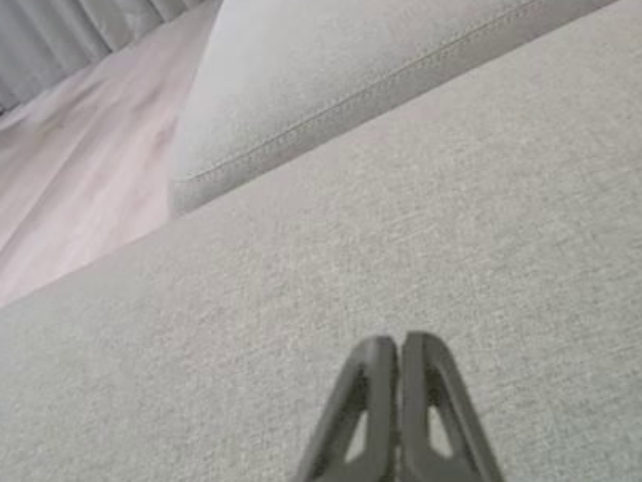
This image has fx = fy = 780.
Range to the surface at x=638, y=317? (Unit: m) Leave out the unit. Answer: 0.199
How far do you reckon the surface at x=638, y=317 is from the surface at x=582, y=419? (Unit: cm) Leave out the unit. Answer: 3.5
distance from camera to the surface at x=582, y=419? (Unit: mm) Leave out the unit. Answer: 184
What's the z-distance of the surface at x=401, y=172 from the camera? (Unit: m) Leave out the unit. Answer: 0.340
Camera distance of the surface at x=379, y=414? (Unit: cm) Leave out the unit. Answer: 8.6
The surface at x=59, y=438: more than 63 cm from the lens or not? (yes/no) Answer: No
